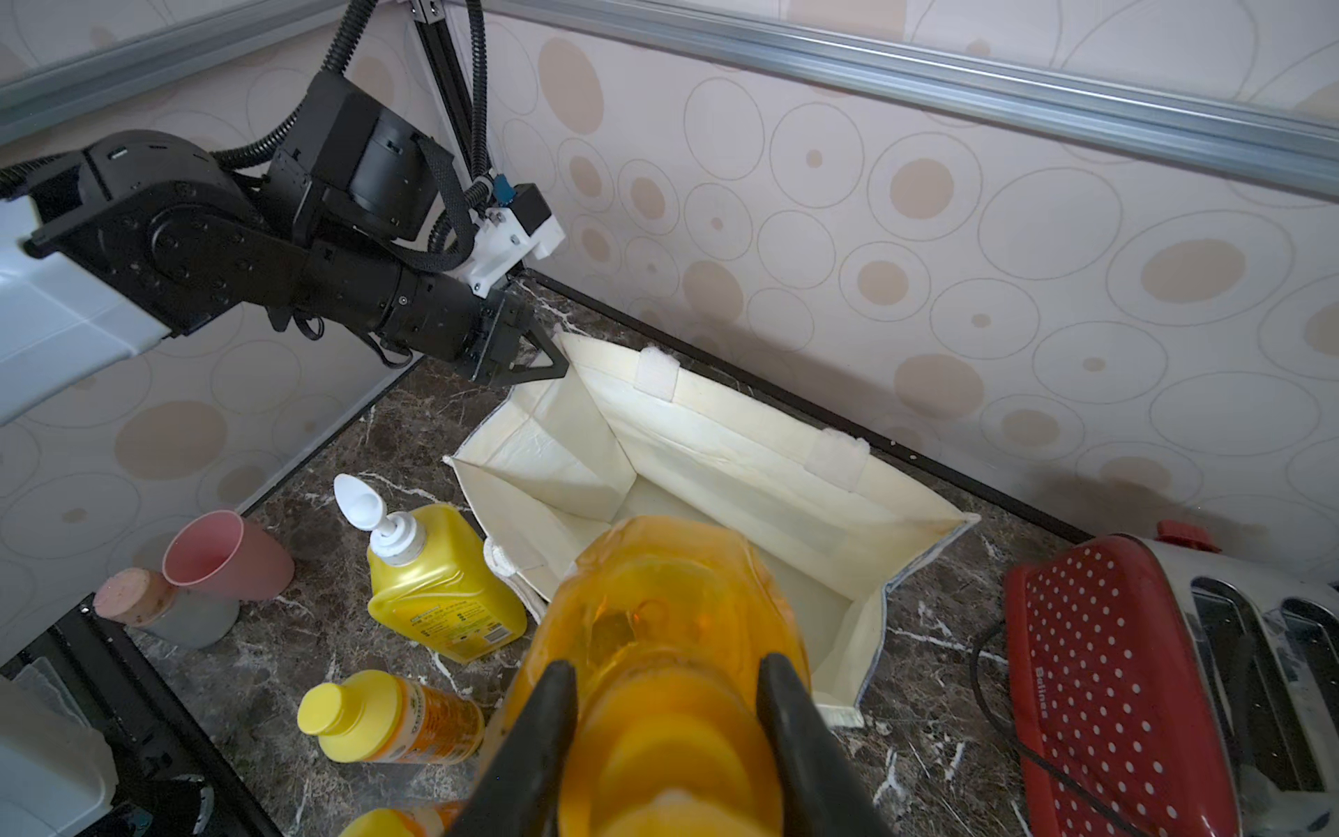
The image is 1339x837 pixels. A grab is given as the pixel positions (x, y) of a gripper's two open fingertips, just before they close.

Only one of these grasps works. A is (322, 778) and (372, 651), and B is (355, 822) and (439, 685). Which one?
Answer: A

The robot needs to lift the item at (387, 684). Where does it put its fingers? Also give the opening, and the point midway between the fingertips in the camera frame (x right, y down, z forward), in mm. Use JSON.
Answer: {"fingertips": [[345, 778], [366, 645]], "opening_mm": 76, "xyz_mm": [-216, 189, 325]}

